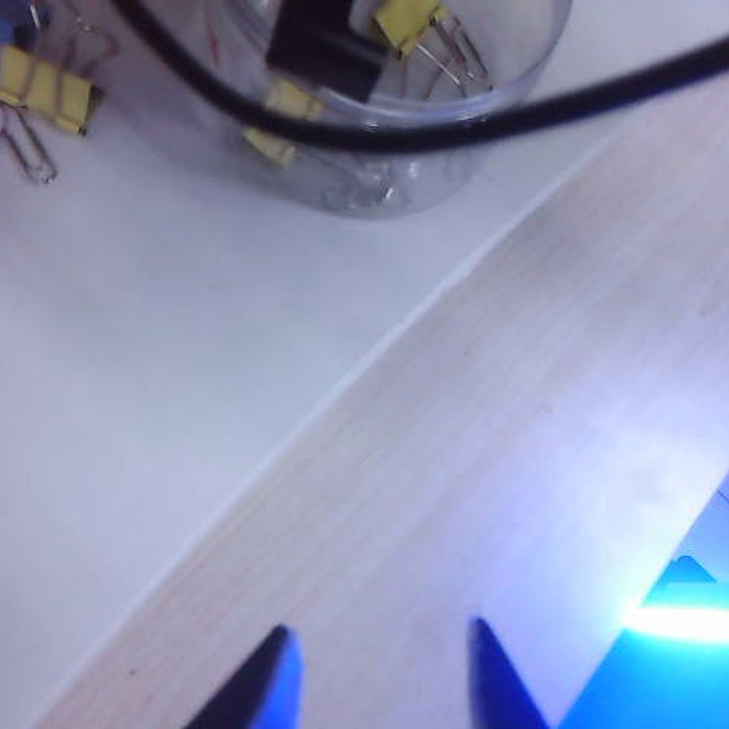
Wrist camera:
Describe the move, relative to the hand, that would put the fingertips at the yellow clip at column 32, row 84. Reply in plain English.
The three-part move needed to put the fingertips on the yellow clip at column 32, row 84 is 11.5 cm left, 5.4 cm up and 15.1 cm forward.
